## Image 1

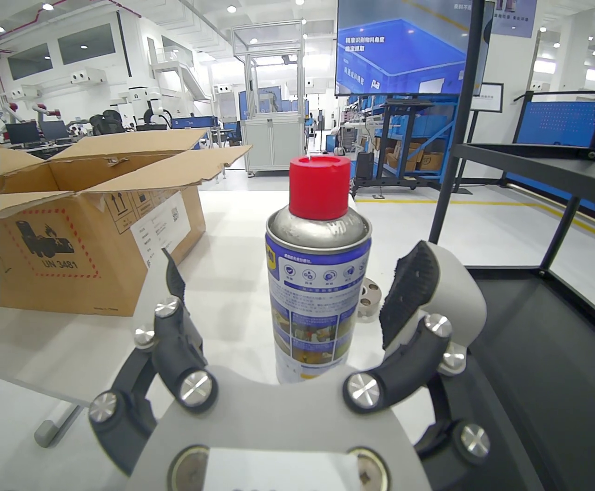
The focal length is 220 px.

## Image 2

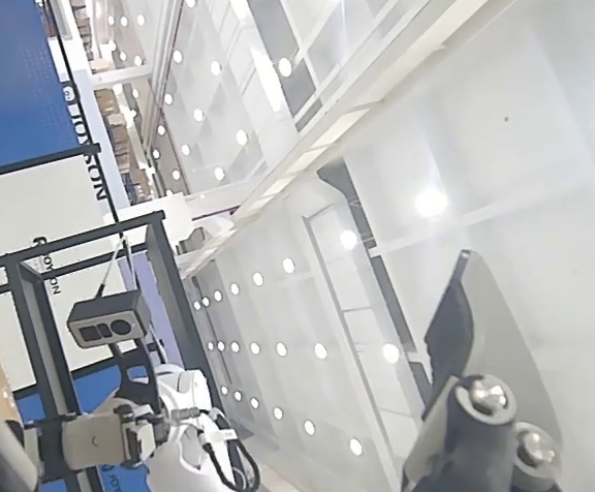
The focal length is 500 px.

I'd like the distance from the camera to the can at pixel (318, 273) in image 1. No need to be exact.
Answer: 115 mm
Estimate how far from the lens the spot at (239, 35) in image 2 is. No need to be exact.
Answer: 5560 mm
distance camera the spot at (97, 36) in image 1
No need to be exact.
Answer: 4165 mm
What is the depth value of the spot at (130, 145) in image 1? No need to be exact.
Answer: 425 mm
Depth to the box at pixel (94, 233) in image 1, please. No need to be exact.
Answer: 215 mm
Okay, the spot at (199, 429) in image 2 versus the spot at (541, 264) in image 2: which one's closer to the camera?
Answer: The spot at (199, 429) in image 2
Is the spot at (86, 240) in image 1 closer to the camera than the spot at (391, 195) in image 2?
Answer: Yes
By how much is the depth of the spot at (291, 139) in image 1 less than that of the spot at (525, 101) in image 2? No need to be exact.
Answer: 1216 mm
